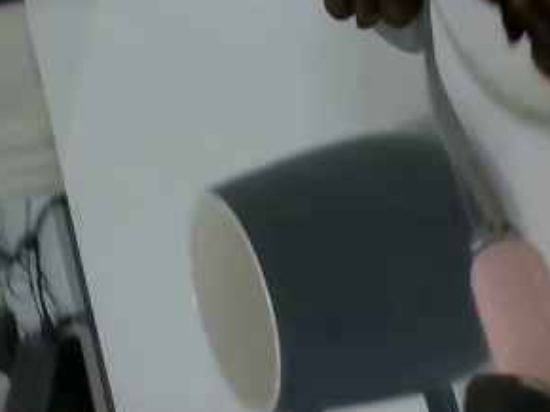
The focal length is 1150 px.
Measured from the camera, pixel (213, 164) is 62.4 cm away.
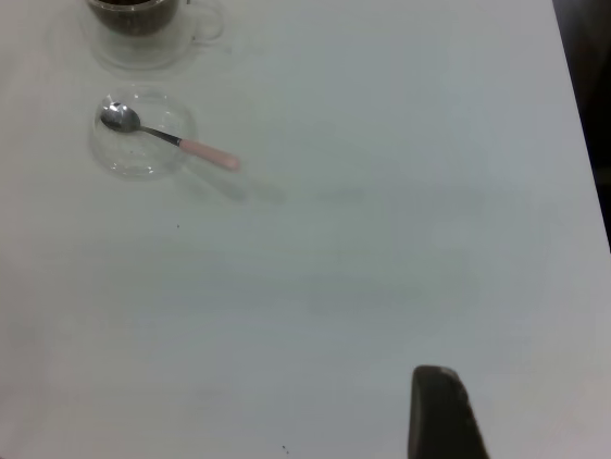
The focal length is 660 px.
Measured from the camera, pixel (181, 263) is 50.3 cm away.
